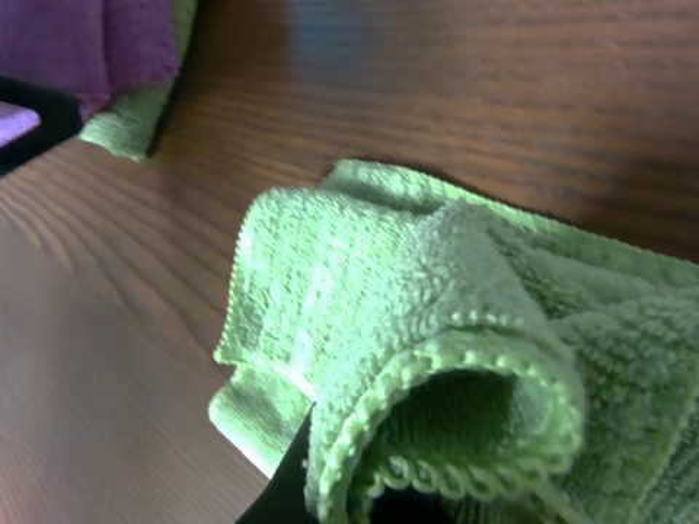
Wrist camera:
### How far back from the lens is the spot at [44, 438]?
around 31cm

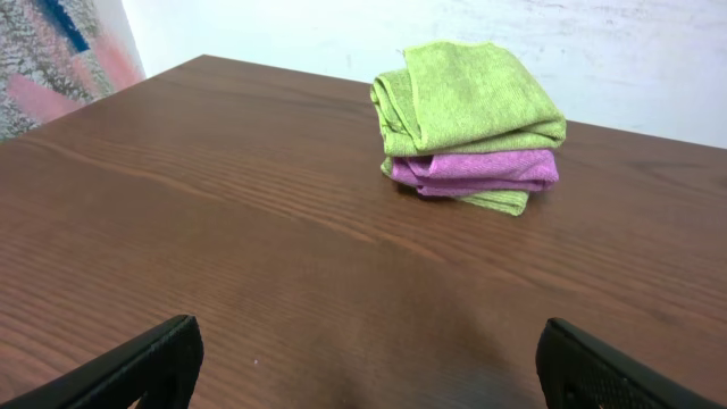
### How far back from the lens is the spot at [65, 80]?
around 69cm

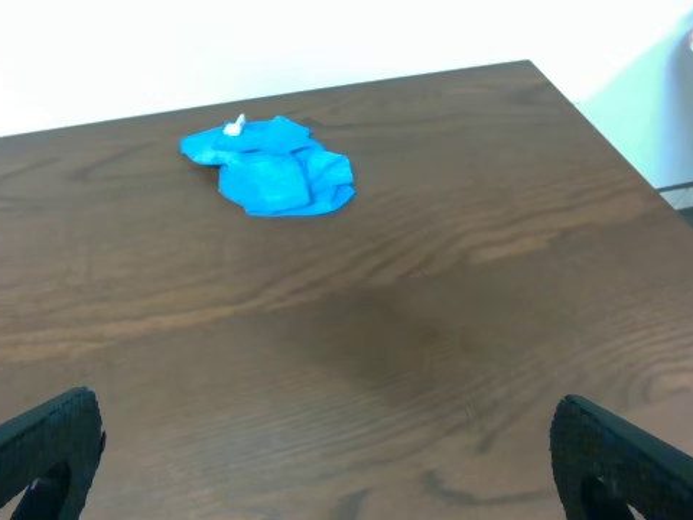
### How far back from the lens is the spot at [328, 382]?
around 42cm

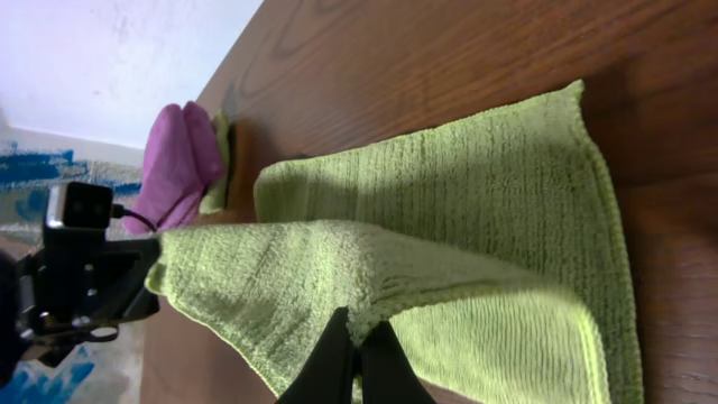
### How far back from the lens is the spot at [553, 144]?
around 15cm

